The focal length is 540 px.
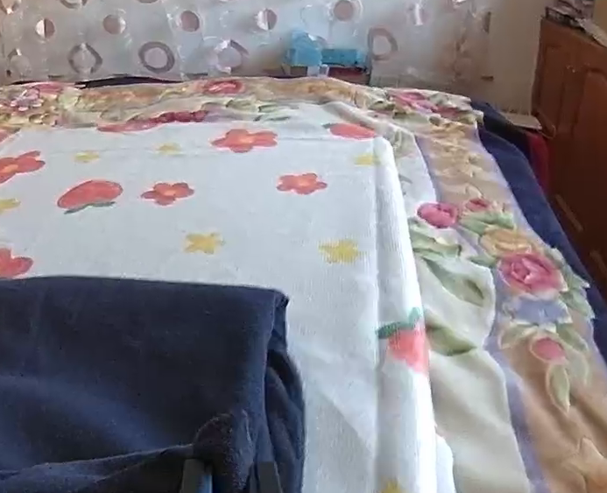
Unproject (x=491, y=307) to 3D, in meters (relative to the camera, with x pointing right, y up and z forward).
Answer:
(0.243, -0.071, 0.668)

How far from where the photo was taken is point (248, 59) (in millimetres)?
2068

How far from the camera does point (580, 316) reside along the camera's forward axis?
2.176 ft

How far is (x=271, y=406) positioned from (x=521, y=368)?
19.44 inches

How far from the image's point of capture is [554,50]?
1.79m

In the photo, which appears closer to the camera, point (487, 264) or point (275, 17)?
point (487, 264)

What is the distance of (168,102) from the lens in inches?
51.41

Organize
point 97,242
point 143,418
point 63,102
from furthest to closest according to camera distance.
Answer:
point 63,102 → point 97,242 → point 143,418

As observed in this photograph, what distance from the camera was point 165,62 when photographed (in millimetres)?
2070

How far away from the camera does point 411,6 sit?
1.92 m

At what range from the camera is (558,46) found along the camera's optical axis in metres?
1.75

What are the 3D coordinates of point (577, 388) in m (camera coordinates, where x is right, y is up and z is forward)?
(0.314, -0.144, 0.544)

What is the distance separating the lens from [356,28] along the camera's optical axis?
1.98m

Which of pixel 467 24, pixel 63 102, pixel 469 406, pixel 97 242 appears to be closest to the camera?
pixel 97 242

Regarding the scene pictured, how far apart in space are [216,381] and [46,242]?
190 mm

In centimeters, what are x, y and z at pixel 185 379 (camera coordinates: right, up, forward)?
(-3.6, -4.0, 15.9)

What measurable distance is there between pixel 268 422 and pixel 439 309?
52.5 cm

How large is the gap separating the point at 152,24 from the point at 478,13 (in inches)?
49.55

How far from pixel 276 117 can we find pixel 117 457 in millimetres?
1134

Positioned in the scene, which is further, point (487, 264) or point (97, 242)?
point (487, 264)

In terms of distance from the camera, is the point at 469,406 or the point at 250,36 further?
the point at 250,36

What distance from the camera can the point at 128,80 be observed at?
1.49m

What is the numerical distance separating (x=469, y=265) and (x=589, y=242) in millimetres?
1066
